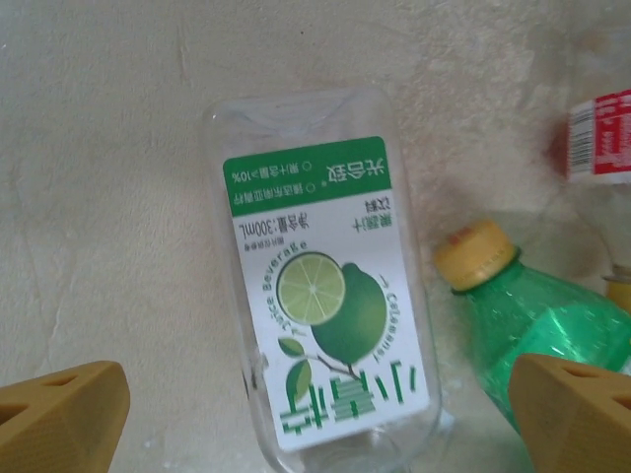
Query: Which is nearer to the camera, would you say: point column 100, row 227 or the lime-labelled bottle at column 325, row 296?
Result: the lime-labelled bottle at column 325, row 296
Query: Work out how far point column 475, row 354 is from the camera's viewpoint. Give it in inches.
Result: 6.5 inches
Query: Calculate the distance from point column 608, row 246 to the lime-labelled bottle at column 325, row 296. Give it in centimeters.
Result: 14.6 centimeters
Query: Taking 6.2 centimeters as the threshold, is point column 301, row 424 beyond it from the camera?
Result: yes
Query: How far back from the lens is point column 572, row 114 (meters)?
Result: 0.168 meters
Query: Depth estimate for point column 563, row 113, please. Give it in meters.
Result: 0.186 meters
